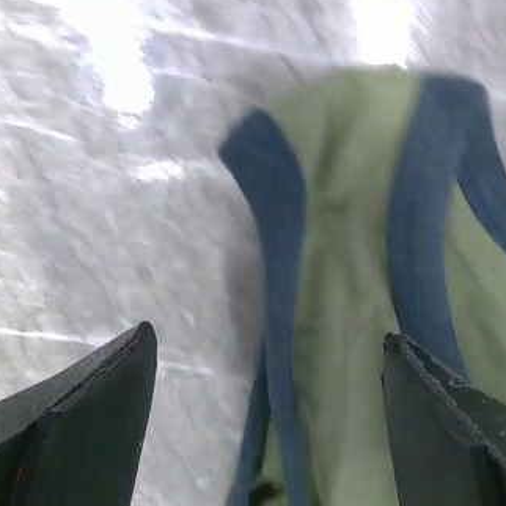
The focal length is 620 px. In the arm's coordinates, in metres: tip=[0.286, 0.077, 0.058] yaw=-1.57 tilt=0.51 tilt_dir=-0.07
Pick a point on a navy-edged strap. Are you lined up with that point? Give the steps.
Navy-edged strap: pixel (256, 153)
Spot straight below the gripper: (268, 278)
Gap right in the picture ≈ -0.003 m
Gap up in the picture ≈ 0.038 m
Picture right, in the arm's axes = (cos(yaw), sin(yaw)) = (cos(-1.57), sin(-1.57)) = (0.001, -1.000)
Picture up, in the arm's axes = (-sin(yaw), cos(yaw)) = (1.000, 0.001)
Move = gap right × picture right + gap up × picture up = -0.003 × (0.001, -1.000) + 0.038 × (1.000, 0.001) = (0.038, 0.003) m
New position = tip + move = (0.286, 0.077) + (0.038, 0.003) = (0.324, 0.080) m
Distance to move = √(0.038² + 0.003²) = 0.038 m
Lined up (within 0.02 m)? 0.038 ≥ 0.02, so no
